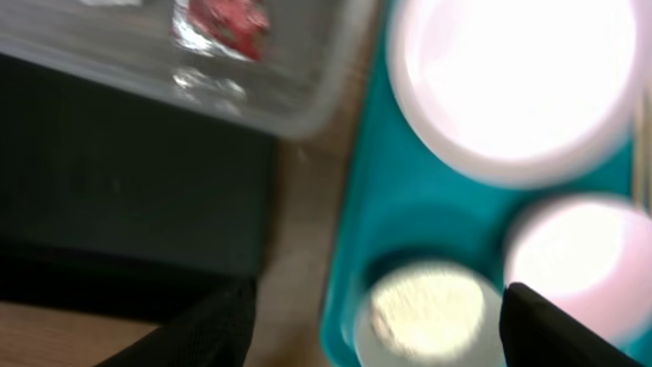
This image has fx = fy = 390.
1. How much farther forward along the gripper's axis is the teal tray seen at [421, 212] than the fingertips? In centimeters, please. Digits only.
19.7
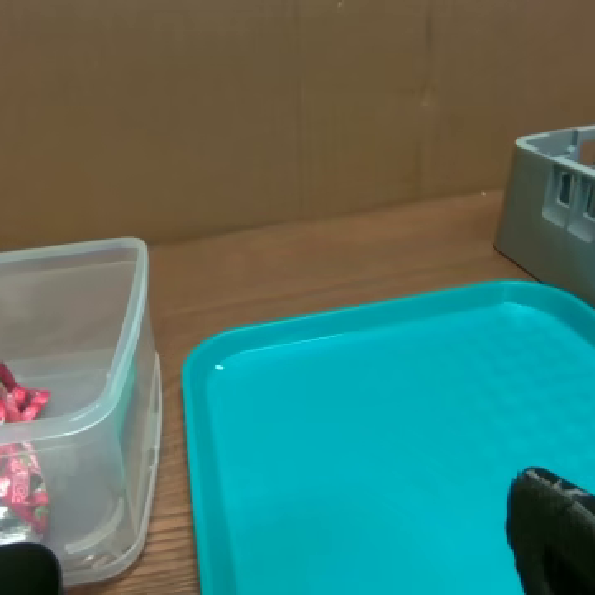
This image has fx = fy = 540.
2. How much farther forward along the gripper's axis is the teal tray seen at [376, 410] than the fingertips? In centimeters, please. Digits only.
20.8
